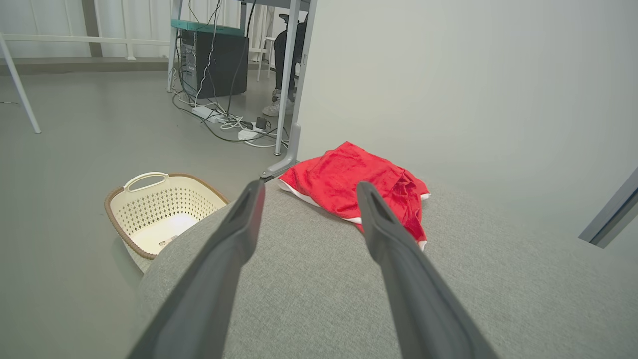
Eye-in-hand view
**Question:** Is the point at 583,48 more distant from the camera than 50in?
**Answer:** No.

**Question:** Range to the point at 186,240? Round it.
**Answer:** Approx. 27cm.

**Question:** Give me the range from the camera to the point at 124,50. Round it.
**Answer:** Approx. 243cm.

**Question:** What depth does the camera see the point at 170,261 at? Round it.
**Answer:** Approx. 25cm.

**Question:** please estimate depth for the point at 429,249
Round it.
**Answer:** Approx. 31cm.

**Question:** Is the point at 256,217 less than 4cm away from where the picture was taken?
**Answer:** No.

